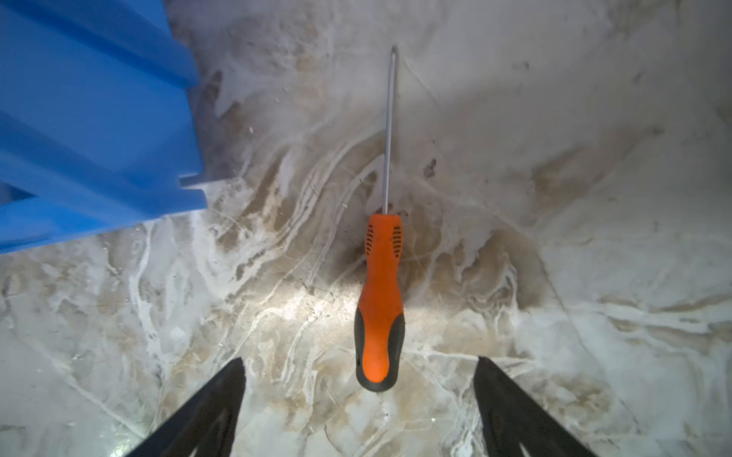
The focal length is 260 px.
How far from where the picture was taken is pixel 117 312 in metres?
0.162

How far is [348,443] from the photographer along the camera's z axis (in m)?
0.159

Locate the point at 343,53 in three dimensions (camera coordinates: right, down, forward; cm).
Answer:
(-0.8, -7.8, 12.5)

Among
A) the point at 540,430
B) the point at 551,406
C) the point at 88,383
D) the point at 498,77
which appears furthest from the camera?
the point at 88,383

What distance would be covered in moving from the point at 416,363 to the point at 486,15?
169mm

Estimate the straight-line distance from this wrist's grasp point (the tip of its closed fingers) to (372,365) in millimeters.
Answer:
28

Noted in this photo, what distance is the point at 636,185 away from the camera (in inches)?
4.79

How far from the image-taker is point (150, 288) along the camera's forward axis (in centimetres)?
15.7

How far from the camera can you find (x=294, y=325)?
0.151m

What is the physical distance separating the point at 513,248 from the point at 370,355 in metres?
0.088

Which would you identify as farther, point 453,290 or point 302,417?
point 302,417

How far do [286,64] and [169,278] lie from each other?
0.133 metres

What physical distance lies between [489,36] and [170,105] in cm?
15.1

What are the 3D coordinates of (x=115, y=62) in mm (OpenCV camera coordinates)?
(-90, -56, 94)

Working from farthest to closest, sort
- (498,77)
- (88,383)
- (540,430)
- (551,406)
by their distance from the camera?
(88,383) → (551,406) → (498,77) → (540,430)

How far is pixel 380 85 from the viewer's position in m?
0.126

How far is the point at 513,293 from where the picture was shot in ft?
0.444

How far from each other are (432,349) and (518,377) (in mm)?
49

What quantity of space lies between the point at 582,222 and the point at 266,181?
6.40 inches

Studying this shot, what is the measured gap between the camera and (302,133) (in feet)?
0.436

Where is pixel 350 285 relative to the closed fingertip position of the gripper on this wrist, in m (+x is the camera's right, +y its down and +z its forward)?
(-0.005, -0.019, 0.049)

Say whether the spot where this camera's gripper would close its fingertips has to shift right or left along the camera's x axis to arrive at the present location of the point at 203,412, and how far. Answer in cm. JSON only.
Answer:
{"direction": "left", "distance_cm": 4.2}

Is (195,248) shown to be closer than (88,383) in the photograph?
Yes

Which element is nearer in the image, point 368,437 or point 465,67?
point 465,67

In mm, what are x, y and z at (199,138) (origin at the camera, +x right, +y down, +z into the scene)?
(-87, -44, 139)

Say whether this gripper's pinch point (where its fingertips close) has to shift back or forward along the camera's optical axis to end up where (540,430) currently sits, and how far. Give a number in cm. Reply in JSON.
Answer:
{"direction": "back", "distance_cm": 3.3}

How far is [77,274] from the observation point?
0.160 meters
